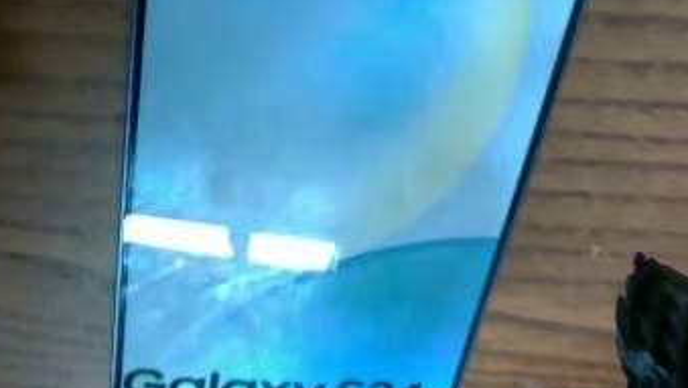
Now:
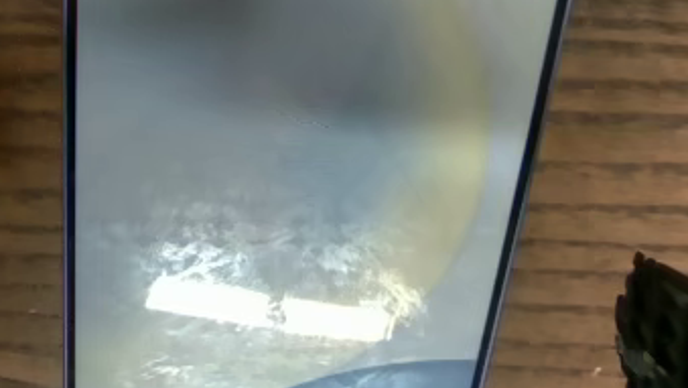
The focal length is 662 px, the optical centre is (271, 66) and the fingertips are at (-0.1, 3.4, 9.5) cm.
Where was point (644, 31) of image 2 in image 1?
out of view
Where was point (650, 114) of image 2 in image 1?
[668, 17]
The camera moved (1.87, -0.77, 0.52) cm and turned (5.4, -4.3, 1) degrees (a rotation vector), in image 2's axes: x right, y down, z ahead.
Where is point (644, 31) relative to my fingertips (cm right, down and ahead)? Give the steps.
In image 1: out of view, so can't triangulate
Estimated depth ≈ 10.9 cm
Right of the camera = (x − centre x) × depth / focal length = (644 − 271) × 10.9 / 662 = 6.1 cm
Down from the camera = (y − centre y) × depth / focal length = (31 − 66) × 10.9 / 662 = -0.6 cm
From the fingertips = (right, down, depth) − fingertips = (6.1, -0.6, 10.9) − (-0.1, 3.4, 9.5) = (6.2, -4.0, 1.4) cm
Is that point where the fingertips would close? no
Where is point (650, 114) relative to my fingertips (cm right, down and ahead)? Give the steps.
In image 1: (668, 17)
Lens distortion: small
With the camera's turn undone = (668, 17) rotated by (-5.4, 4.3, -1) degrees = (737, 71)
Disparity in x = 737 − 650 = 87 px
Pixels from centre = 737 − 271 = 466 px
Depth = (focal length × move right − pixels from centre × move ahead) / disparity = (662 × 1.87 − 466 × 0.52) / 87 = (1237.94 − 242.32) / 87 = 995.62 / 87 = 11.4 cm
Right of the camera = (x − centre x) × depth / focal length = (650 − 271) × 11.4 / 662 = 6.5 cm
Down from the camera = (y − centre y) × depth / focal length = (114 − 66) × 11.4 / 662 = 0.8 cm
From the fingertips = (right, down, depth) − fingertips = (6.5, 0.8, 11.4) − (-0.1, 3.4, 9.5) = (6.6, -2.6, 1.9) cm
Is that point where the fingertips would close? no
